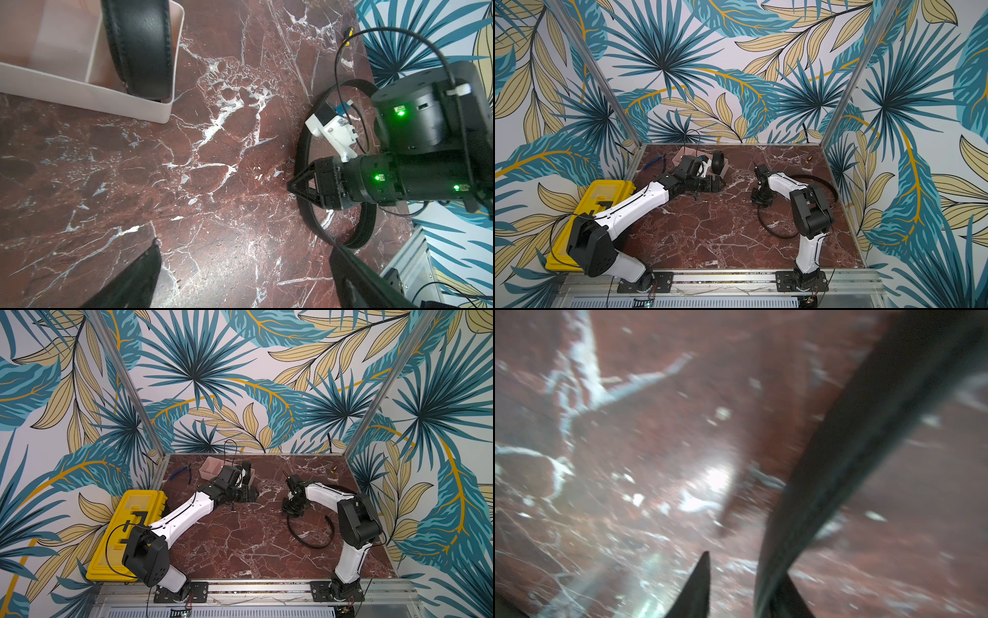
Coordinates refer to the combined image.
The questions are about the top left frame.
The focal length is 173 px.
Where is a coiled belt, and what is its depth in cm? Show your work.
Location: (139, 48)
Edge pixels: (110, 52), (172, 47)
Span in the image = sqrt((172 - 110)**2 + (52 - 47)**2) = 62 px
Real span ~ 4.3 cm
Distance = focal length * real span / span in the image = 173 * 4.3 / 62 = 12.0 cm
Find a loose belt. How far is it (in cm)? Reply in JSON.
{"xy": [366, 229], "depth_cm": 40.7}
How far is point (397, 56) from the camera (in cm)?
52.3
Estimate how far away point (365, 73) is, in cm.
52.4
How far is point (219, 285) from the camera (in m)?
0.247
